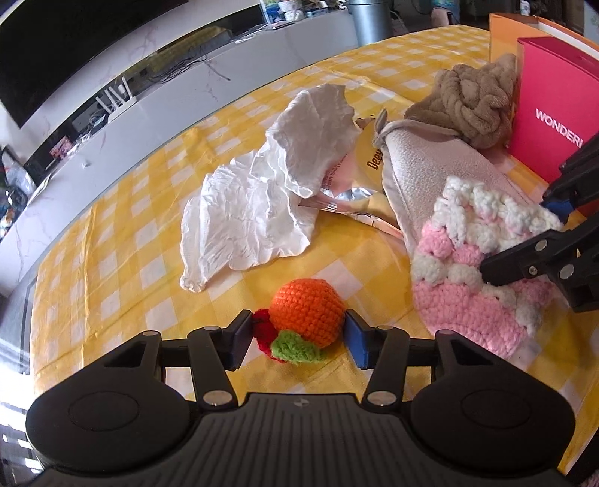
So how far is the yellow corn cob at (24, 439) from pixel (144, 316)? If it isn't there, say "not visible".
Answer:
not visible
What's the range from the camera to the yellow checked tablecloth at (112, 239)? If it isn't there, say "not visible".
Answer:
27.8 cm or so.
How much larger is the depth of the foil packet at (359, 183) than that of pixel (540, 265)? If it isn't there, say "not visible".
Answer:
The foil packet at (359, 183) sits 8.8 cm further back.
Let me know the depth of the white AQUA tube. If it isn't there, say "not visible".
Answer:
not visible
